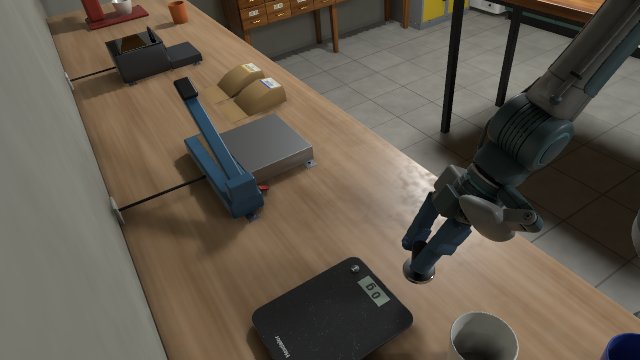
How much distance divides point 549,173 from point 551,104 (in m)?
2.011

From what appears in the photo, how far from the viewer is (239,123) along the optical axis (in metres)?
1.220

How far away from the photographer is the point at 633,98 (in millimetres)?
2751

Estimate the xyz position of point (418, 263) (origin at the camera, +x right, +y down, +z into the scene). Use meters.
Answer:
(0.148, 0.126, 0.650)

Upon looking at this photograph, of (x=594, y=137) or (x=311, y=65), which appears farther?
(x=311, y=65)

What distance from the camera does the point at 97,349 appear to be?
1.034 ft

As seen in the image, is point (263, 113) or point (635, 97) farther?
point (635, 97)

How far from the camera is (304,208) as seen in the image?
926 mm

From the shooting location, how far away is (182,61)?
5.080 ft

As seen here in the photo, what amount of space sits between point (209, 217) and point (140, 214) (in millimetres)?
163

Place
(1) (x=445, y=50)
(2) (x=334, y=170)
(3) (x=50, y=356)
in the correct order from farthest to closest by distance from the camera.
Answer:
(1) (x=445, y=50)
(2) (x=334, y=170)
(3) (x=50, y=356)

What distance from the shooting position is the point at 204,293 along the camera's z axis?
0.778m

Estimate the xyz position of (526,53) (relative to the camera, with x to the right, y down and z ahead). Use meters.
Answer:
(1.612, -0.988, 3.372)

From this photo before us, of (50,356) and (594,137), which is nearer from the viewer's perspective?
(50,356)

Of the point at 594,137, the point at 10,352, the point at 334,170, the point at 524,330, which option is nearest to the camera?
the point at 10,352

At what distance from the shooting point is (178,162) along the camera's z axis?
3.611ft

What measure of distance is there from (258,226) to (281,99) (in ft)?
1.669

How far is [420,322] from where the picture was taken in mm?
695

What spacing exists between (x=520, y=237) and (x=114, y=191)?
35.39 inches

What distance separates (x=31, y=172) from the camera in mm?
367

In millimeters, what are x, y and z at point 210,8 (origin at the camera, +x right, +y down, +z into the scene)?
(-831, -1301, 3277)

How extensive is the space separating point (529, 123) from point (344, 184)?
1.652 feet

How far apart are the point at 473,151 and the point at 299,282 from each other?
196.8 centimetres
